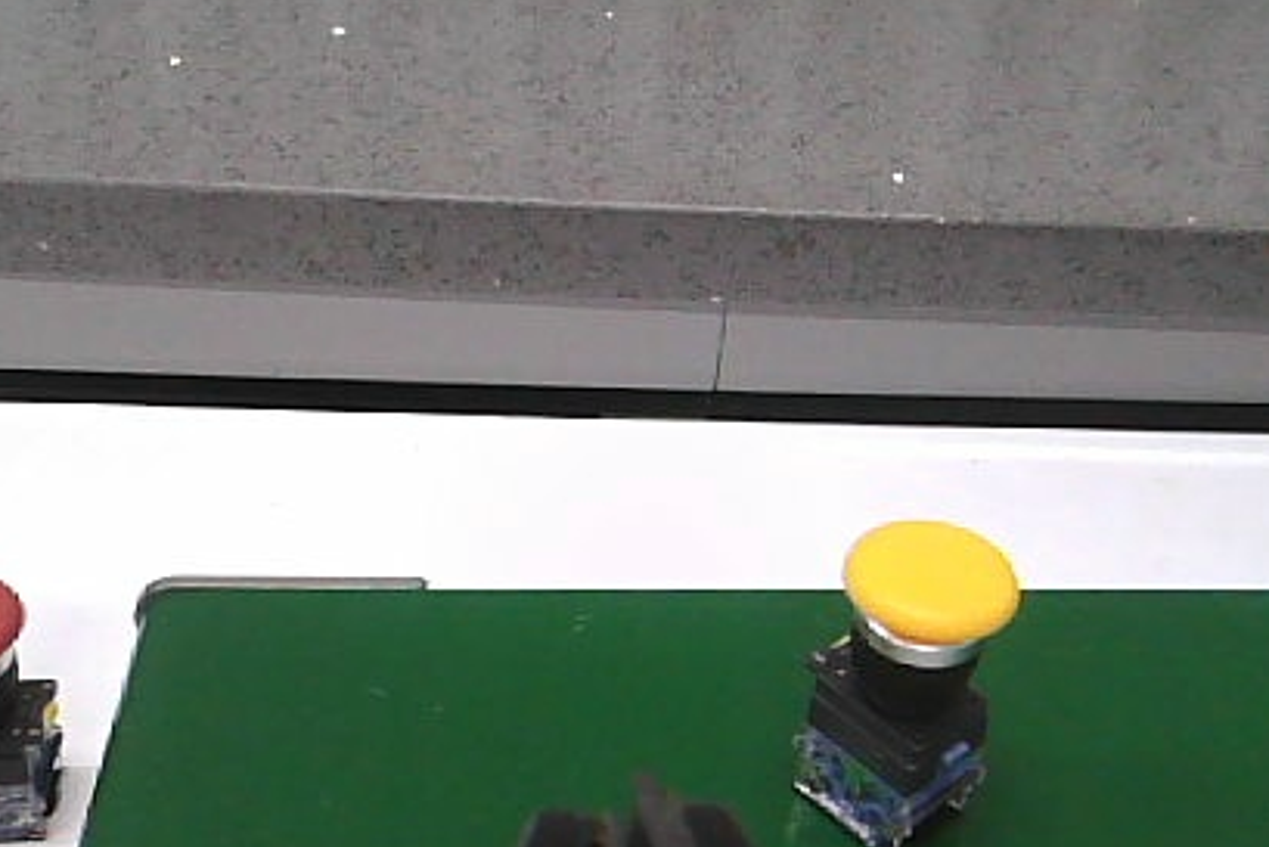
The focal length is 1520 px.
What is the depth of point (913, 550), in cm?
33.5
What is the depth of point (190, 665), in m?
0.403
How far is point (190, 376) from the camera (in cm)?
61.6
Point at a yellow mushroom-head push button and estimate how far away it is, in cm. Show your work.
Location: (888, 749)
Endpoints: (812, 669), (985, 703)
Size in pixels = √((985 − 812)² + (703 − 669)²) = 176 px
True size ≈ 4.2 cm
Depth = focal length × true size / size in pixels = 1520 × 4.2 / 176 = 36.3 cm
